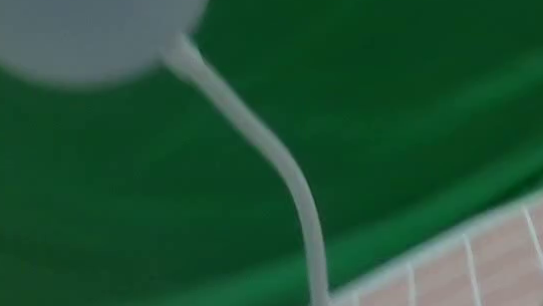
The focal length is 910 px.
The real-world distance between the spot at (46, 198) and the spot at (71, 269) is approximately 69 mm.
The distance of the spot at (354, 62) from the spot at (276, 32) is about 62 mm.
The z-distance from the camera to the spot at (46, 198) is 678 mm.
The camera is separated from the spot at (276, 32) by 632 mm.
